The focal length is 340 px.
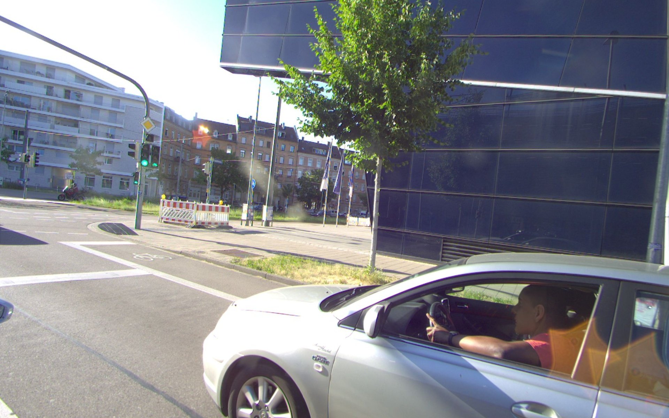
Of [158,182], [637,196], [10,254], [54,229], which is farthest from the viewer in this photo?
[158,182]

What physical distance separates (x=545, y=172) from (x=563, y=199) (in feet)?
2.78

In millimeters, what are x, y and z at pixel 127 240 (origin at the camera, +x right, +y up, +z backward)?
(-6260, -654, -10330)

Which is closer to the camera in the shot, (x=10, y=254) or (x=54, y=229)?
(x=10, y=254)

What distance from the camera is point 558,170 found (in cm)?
953

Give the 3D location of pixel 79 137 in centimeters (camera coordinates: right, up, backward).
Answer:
(-4655, 1410, -6234)

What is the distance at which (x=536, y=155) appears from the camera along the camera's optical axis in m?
9.83

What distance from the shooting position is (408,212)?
11803mm

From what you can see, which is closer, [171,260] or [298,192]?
[171,260]

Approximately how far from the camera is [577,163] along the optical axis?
935cm

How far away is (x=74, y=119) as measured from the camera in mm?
61528

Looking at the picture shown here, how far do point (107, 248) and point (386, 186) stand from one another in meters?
8.52

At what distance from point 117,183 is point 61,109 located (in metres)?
15.2

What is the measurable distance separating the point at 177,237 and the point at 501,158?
10868 mm

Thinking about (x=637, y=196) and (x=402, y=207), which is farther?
(x=402, y=207)

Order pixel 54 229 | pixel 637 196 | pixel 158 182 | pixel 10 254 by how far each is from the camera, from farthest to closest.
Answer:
pixel 158 182 → pixel 54 229 → pixel 637 196 → pixel 10 254

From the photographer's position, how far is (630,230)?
8.70 m

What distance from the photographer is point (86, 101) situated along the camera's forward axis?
63528 millimetres

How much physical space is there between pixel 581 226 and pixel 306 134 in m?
7.72

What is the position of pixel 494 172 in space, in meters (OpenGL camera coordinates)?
(4.79, 1.33, -10.39)

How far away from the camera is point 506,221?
1017 centimetres

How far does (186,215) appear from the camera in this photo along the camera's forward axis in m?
17.1

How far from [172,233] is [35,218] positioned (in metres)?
5.37
